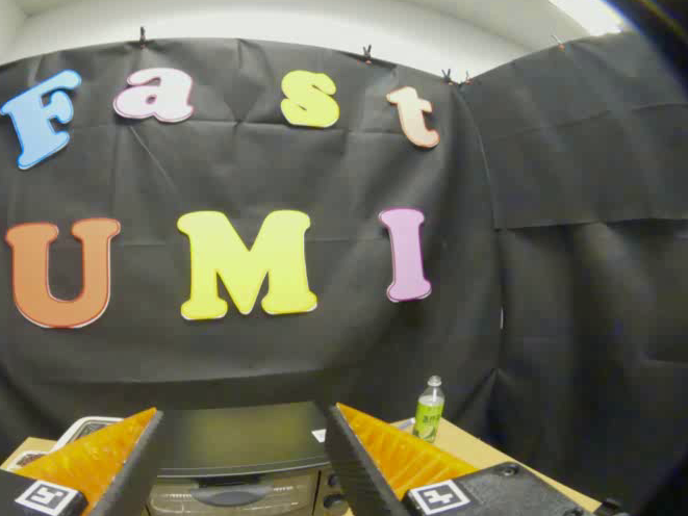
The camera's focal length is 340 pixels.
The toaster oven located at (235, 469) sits 351 mm from the camera.
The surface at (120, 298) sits 665 mm from the camera.
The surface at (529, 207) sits 1038 mm from the camera.
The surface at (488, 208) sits 1167 mm from the camera.
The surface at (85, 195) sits 665 mm from the camera.
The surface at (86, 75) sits 690 mm from the camera.
